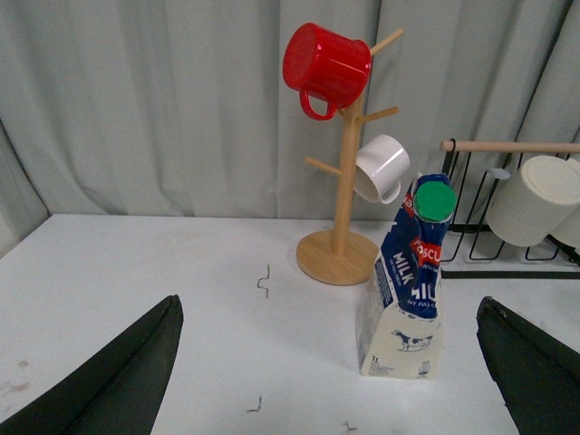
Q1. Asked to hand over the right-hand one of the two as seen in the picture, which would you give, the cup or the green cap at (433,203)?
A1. The green cap

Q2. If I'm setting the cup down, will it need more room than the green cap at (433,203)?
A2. Yes

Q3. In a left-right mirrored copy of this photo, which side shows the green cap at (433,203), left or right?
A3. Left

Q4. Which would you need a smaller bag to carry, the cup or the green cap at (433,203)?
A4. The green cap

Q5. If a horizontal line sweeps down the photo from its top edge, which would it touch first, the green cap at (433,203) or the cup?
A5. The cup

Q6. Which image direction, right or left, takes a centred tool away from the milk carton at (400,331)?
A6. Left

